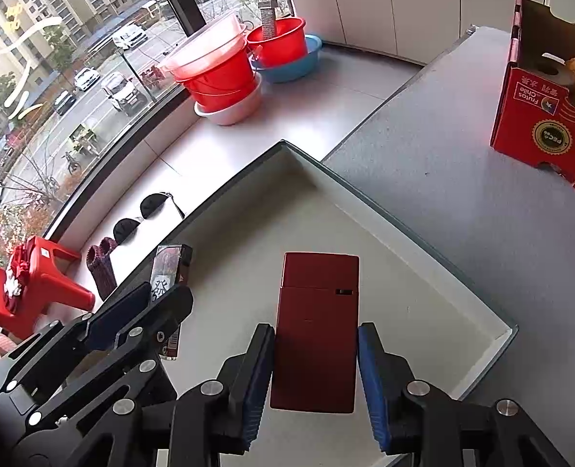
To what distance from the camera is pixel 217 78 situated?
1048mm

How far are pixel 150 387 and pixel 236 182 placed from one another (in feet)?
0.541

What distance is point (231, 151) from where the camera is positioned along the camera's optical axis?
1.156 meters

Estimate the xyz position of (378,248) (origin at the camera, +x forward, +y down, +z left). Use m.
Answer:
(0.194, 0.010, -0.061)

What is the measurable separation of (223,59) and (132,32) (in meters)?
0.548

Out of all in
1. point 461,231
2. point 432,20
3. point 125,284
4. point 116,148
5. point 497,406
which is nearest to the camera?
point 497,406

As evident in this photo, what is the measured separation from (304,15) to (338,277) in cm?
160.7

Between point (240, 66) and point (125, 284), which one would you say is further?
point (240, 66)

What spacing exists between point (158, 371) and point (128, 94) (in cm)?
148.0

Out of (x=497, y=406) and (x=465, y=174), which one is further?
(x=465, y=174)

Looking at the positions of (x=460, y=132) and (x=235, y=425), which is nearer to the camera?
(x=235, y=425)

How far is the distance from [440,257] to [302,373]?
0.098 meters

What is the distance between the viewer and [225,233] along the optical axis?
0.775ft

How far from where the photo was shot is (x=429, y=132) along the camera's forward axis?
0.234 m

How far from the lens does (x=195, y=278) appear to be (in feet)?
0.738

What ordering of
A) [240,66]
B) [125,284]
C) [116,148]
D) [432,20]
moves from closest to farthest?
[125,284] → [432,20] → [240,66] → [116,148]

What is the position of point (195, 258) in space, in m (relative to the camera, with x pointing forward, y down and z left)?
(0.231, 0.019, 0.074)

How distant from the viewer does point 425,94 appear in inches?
10.22

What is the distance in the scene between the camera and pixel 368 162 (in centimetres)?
23.6

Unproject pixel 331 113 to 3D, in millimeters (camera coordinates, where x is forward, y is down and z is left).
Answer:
(1092, -472, -163)

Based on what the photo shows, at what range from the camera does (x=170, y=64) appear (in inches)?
37.49

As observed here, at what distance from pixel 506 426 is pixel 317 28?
1.647 meters

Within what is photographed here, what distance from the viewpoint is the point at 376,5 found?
36.06 inches
